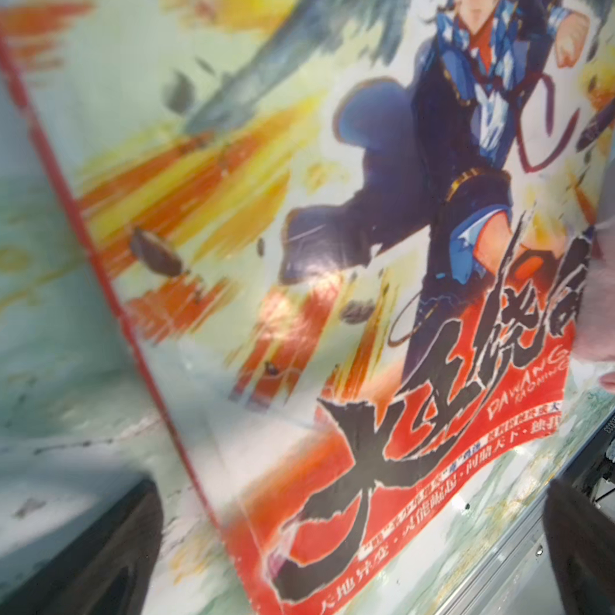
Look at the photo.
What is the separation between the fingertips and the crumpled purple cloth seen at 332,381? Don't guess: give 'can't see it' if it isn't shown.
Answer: can't see it
What left-right and up-down translation of the end effector aligns it with the cover seen at 312,255, leaving depth alone? Don't guess: give 'can't see it' if it isn't shown.
Answer: Left 0.7 cm, up 5.4 cm.
